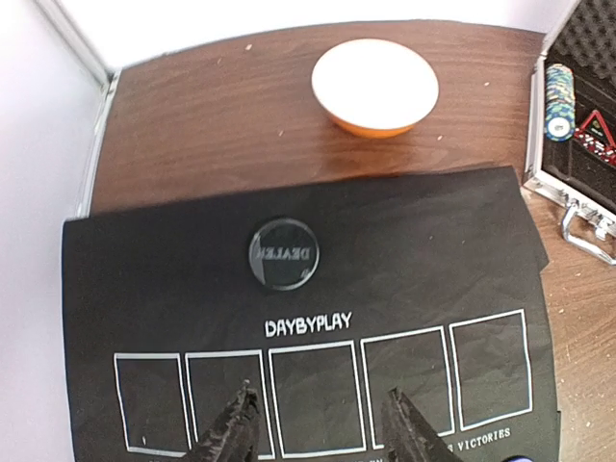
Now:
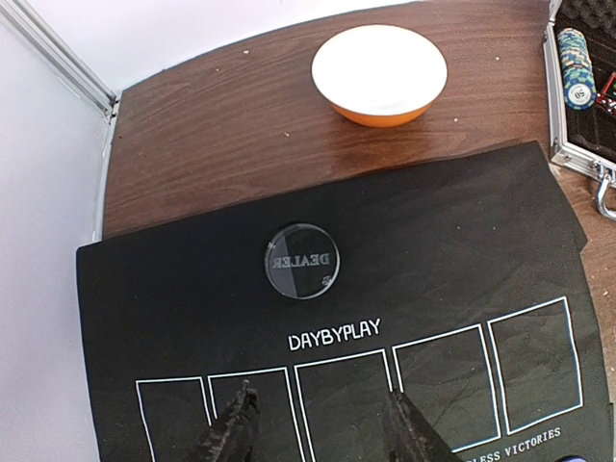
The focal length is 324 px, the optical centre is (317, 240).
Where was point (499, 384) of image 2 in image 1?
[455, 383]
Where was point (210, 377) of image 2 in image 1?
[187, 357]
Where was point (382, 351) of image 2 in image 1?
[351, 344]
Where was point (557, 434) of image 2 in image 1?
[507, 434]
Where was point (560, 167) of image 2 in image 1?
[531, 192]
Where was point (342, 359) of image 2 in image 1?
[313, 348]
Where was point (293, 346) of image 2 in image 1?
[268, 333]
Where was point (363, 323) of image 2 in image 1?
[335, 316]
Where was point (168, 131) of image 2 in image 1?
[165, 115]
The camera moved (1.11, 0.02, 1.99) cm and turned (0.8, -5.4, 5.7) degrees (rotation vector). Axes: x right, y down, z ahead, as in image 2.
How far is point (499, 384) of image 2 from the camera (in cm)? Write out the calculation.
In image 1: (455, 383)
Lens distortion: too large to triangulate
Depth ≈ 20.4 cm
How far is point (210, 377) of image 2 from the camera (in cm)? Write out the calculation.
In image 1: (187, 357)
Lens distortion: too large to triangulate
Depth ≈ 24.6 cm
